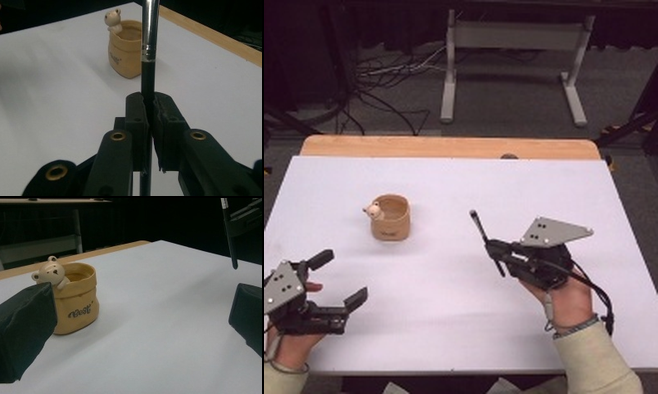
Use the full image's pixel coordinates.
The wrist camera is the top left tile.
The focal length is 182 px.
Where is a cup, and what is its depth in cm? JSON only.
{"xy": [129, 48], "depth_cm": 28.8}
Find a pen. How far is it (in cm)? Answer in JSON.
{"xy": [149, 37], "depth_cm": 7.5}
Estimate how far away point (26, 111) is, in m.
0.274
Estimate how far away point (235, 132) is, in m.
0.261
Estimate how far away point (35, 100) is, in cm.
29.0
